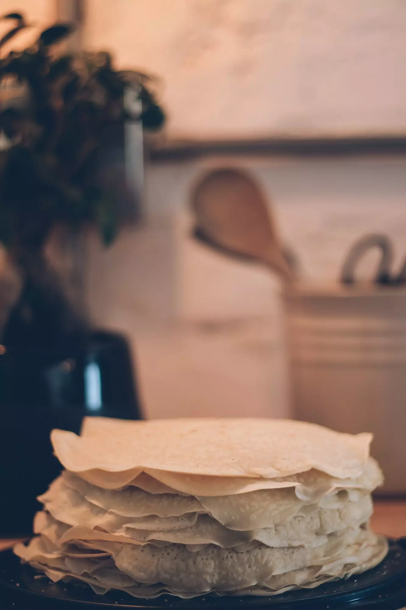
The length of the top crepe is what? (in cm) 18.8 cm
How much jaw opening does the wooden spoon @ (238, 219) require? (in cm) 6.3 cm
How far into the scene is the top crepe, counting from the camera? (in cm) 54.5 cm
